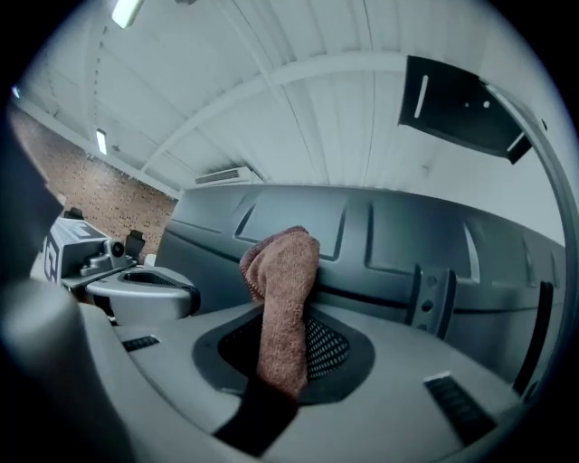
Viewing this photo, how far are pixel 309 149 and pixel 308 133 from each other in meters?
0.237

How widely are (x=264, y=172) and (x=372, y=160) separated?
1.592 metres

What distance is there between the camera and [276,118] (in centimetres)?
113.4

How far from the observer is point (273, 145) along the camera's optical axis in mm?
1518

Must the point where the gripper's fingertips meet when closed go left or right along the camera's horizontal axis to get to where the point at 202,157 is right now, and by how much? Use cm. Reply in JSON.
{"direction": "left", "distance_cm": 146.2}

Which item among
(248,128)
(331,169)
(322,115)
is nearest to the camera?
(322,115)

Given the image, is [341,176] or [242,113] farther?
[341,176]

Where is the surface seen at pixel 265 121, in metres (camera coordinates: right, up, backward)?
(-0.242, 1.144, -1.195)

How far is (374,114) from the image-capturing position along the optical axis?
2.726 feet

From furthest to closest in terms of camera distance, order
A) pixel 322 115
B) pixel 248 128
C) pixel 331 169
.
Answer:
1. pixel 331 169
2. pixel 248 128
3. pixel 322 115

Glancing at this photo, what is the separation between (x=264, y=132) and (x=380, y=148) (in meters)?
1.273

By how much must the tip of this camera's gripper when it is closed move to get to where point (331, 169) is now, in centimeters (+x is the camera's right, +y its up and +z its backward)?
(59.0, 88.6, -161.3)

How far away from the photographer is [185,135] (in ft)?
4.685

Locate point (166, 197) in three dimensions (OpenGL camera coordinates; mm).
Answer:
(-3420, 933, -3026)

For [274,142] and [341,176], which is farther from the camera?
[341,176]

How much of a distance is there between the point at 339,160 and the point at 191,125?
6.068ft

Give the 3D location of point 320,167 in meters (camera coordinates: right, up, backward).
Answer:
(0.436, 0.861, -1.739)

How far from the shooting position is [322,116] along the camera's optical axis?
3.323 ft

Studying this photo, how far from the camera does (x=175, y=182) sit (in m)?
2.766

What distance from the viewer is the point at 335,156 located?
1.476m

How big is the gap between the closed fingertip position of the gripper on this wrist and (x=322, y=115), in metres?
1.456

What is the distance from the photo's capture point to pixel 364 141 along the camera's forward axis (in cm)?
113.6

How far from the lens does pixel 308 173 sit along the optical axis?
1.926 metres

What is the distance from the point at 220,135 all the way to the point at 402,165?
2.251 m

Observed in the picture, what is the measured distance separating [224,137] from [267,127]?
0.633m
